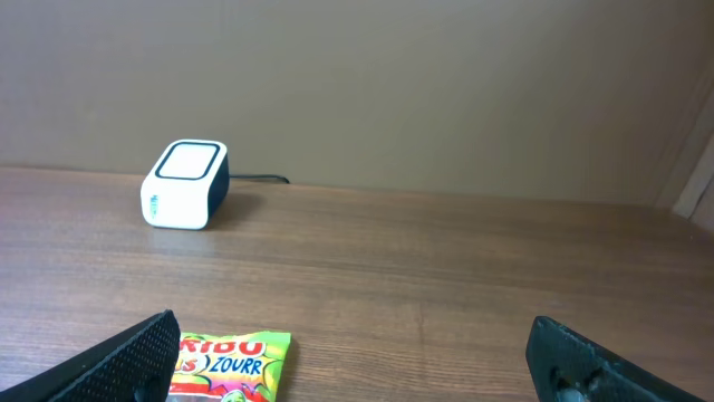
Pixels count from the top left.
What's the distance from my viewpoint to pixel (23, 39), in mm? A rough figure will do.

About 559 millimeters

Compare the depth of pixel (104, 115) and pixel (635, 356). Which is farther?

Pixel (104, 115)

I need to know which is nearer the camera, pixel (534, 141) or pixel (530, 243).

Pixel (530, 243)

Please tell me the depth of pixel (343, 380) as seen from the camera. Answer in mm. A rough figure will do.

About 290 millimeters

Tell me the distance from the viewpoint to pixel (682, 116). Answer in mm. A rough figure will do.

About 580 millimeters

